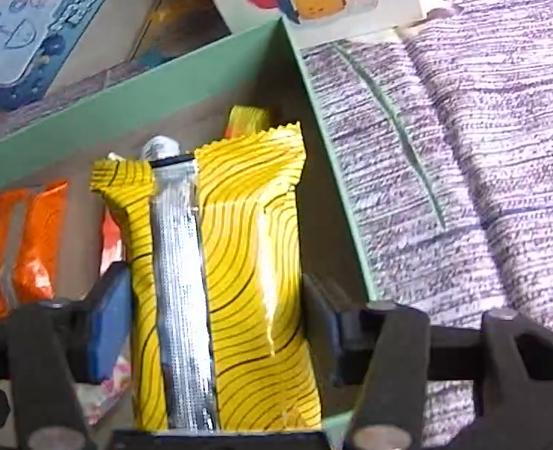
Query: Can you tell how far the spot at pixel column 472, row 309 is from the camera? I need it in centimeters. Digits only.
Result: 24.6
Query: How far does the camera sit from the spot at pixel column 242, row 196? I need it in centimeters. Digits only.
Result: 13.7
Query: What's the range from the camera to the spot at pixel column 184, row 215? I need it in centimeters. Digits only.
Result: 13.6
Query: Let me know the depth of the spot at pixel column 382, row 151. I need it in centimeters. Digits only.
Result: 31.1
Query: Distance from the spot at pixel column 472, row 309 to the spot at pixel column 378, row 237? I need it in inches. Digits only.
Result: 2.6
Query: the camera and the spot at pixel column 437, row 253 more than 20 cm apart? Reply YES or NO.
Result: YES.
